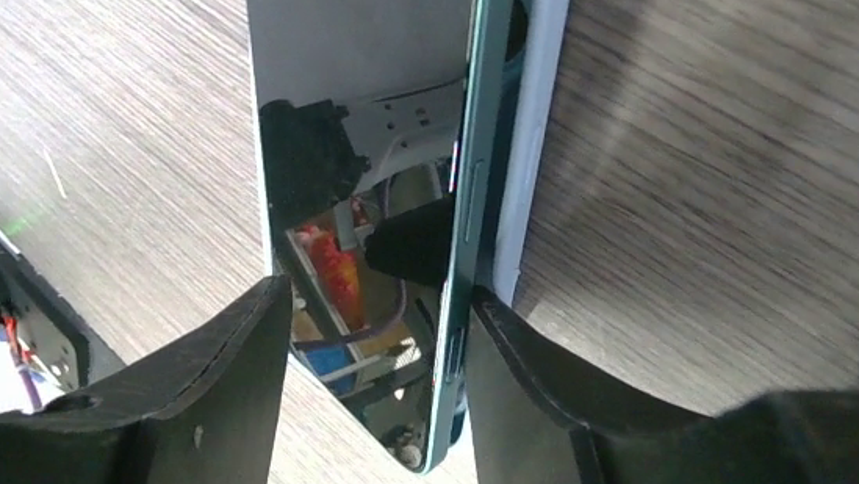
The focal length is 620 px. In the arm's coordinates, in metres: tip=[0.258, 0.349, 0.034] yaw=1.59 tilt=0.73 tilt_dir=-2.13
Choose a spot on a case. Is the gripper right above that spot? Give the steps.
Case: pixel (551, 18)
Where the gripper would land: (372, 295)
Gap right in the picture ≈ 0.032 m
Gap up in the picture ≈ 0.067 m
Picture right, in the arm's axes = (cos(yaw), sin(yaw)) = (cos(1.59), sin(1.59)) = (-0.019, 1.000)
Picture up, in the arm's axes = (-sin(yaw), cos(yaw)) = (-1.000, -0.019)
Move = gap right × picture right + gap up × picture up = 0.032 × (-0.019, 1.000) + 0.067 × (-1.000, -0.019) = (-0.068, 0.031) m
New position = tip + move = (0.258, 0.349) + (-0.068, 0.031) = (0.190, 0.380) m
Length of the move = √((-0.068)² + 0.031²) = 0.075 m
Lined up (within 0.02 m)? 0.075 ≥ 0.02, so no
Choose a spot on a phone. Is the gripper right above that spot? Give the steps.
Phone: pixel (366, 82)
Where the gripper would land: (372, 295)
Gap right in the picture ≈ -0.001 m
Gap up in the picture ≈ 0.052 m
Picture right, in the arm's axes = (cos(yaw), sin(yaw)) = (cos(1.59), sin(1.59)) = (-0.019, 1.000)
Picture up, in the arm's axes = (-sin(yaw), cos(yaw)) = (-1.000, -0.019)
Move = gap right × picture right + gap up × picture up = -0.001 × (-0.019, 1.000) + 0.052 × (-1.000, -0.019) = (-0.052, -0.002) m
New position = tip + move = (0.258, 0.349) + (-0.052, -0.002) = (0.206, 0.347) m
Length of the move = √((-0.052)² + (-0.002)²) = 0.052 m
Lined up (within 0.02 m)? 0.052 ≥ 0.02, so no
